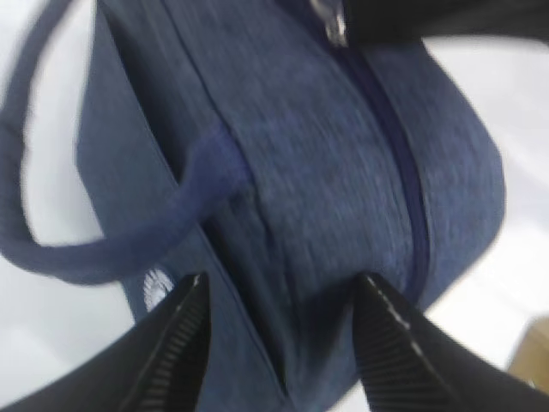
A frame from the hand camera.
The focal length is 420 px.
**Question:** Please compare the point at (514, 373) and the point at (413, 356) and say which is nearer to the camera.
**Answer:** point at (413, 356)

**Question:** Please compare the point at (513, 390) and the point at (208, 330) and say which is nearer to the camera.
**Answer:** point at (513, 390)

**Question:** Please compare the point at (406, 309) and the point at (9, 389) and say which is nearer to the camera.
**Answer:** point at (406, 309)

